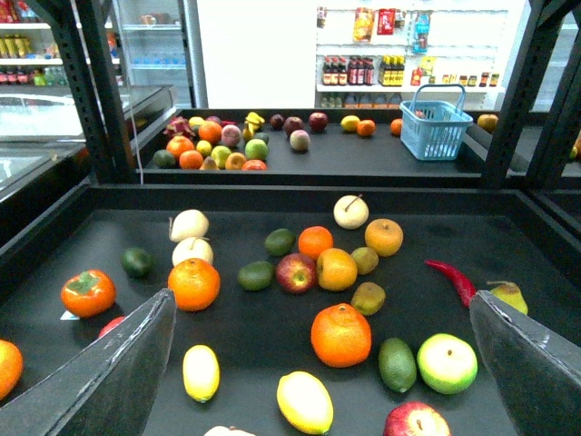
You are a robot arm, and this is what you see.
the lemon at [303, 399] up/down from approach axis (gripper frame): 0.39 m down
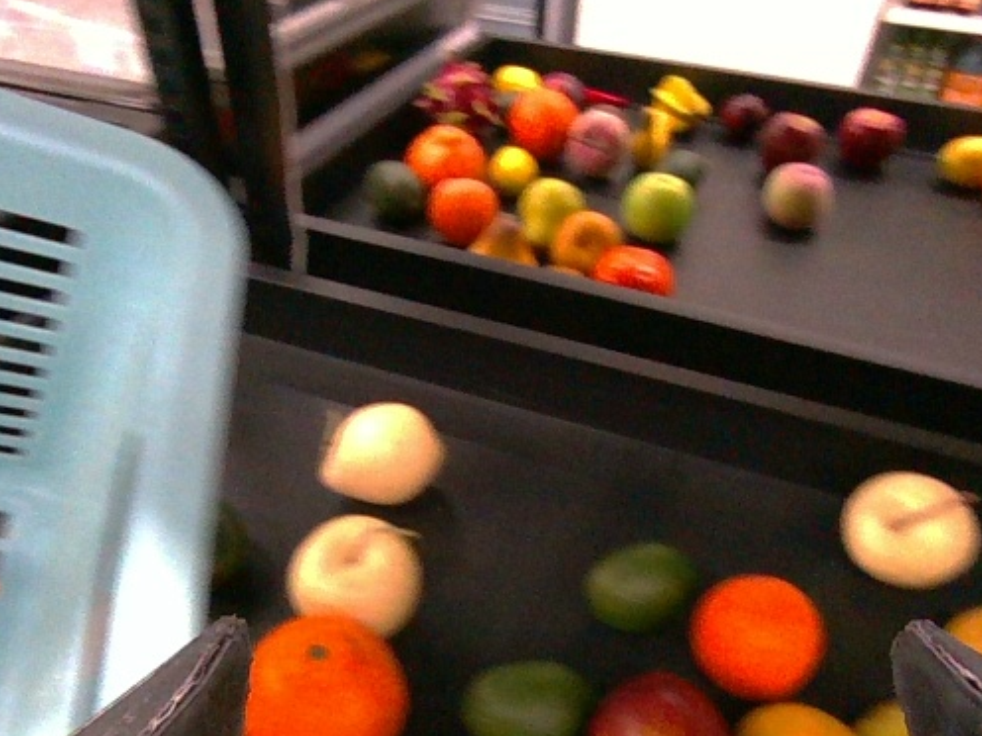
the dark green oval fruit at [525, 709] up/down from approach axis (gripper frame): 0.28 m down
